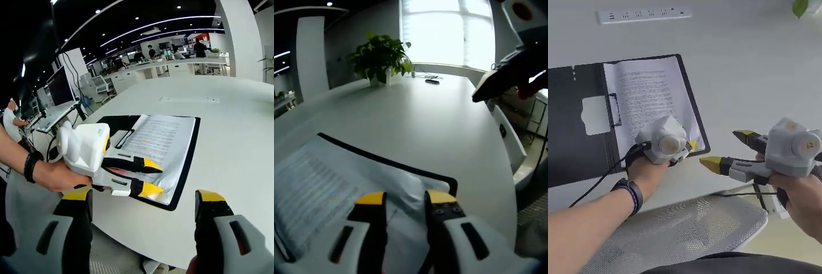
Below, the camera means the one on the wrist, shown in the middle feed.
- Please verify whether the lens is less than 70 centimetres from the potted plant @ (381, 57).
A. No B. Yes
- B
